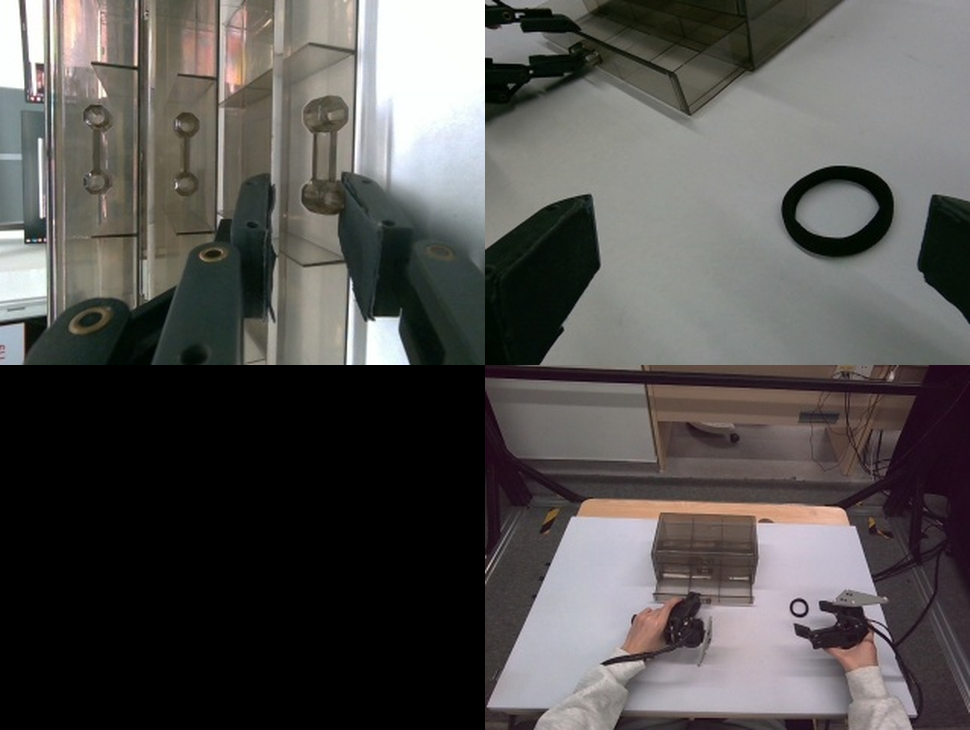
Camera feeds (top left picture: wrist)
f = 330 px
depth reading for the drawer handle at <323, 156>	89 mm
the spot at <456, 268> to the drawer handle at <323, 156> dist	43 mm
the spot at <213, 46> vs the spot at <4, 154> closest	the spot at <213, 46>
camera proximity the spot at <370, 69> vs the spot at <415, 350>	the spot at <415, 350>
